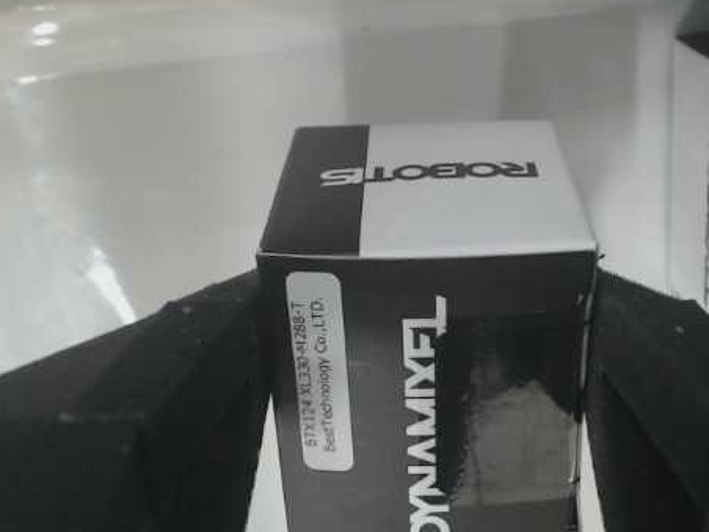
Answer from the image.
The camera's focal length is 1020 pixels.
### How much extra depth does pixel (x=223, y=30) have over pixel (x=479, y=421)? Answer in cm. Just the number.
6.6

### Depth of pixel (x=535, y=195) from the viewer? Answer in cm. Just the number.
14.6

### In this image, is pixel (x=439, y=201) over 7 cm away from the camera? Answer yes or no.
yes

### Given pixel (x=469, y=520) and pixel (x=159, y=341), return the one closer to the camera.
pixel (x=159, y=341)

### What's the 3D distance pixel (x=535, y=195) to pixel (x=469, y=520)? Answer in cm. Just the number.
5.0

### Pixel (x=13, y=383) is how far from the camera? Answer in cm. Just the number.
9.7

